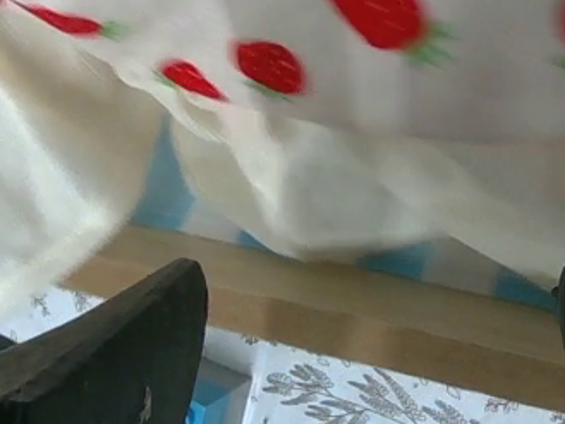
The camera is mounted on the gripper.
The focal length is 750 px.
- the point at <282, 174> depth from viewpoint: 18.2 centimetres
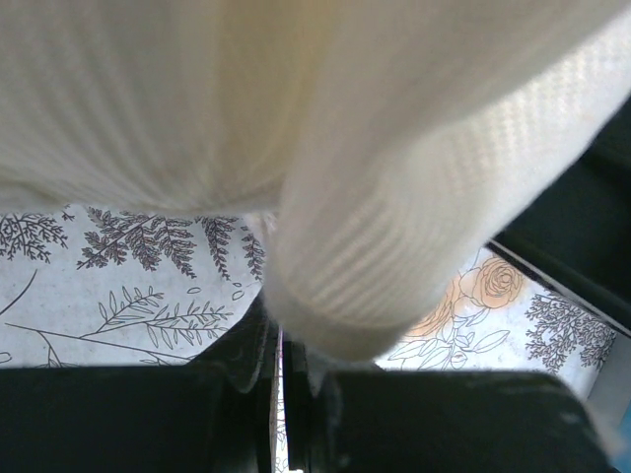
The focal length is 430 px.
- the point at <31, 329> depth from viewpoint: 14.4 centimetres
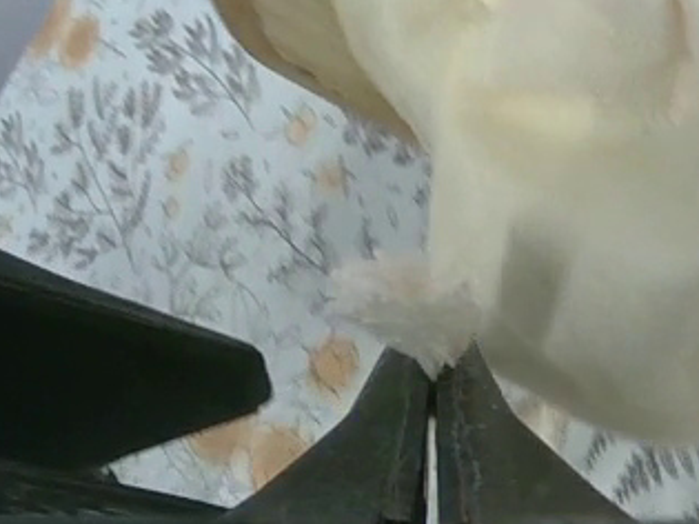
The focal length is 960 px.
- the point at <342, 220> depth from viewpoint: 33.2 centimetres
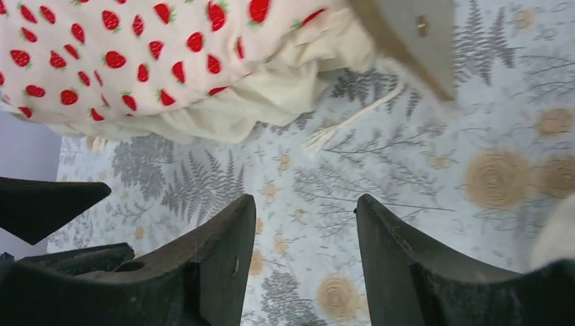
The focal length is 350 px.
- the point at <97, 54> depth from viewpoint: 31.4 centimetres
